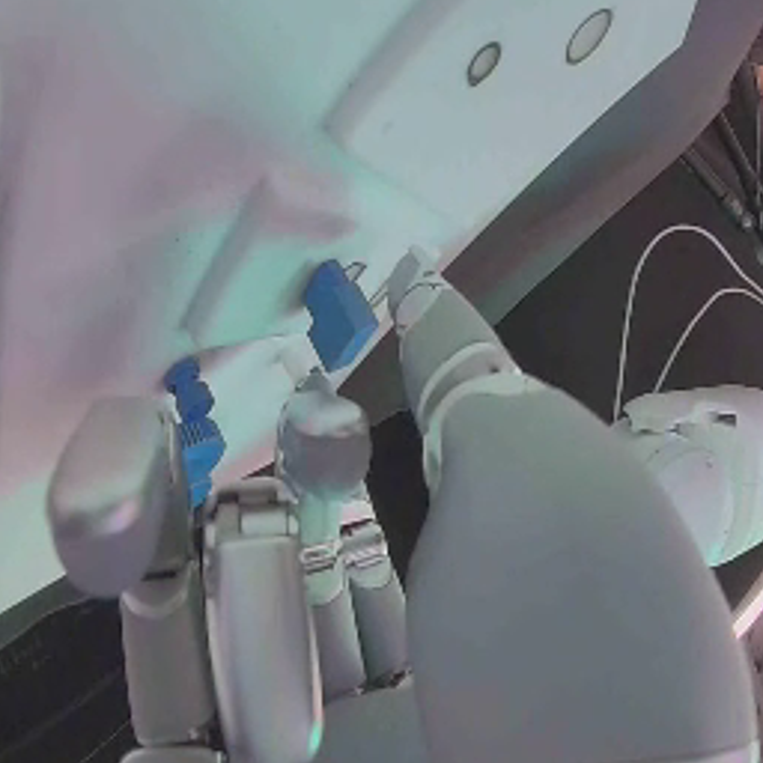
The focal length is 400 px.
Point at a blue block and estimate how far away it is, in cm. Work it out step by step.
Location: (344, 320)
Edges: (311, 327), (364, 300)
Span in the image = √((364 - 311)² + (327 - 300)²) = 59 px
Actual span ≈ 2.0 cm
Distance = focal length × actual span / span in the image = 400 × 2.0 / 59 = 13.6 cm
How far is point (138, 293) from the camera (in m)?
0.084
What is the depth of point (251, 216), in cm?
9.4
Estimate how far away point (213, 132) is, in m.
0.067
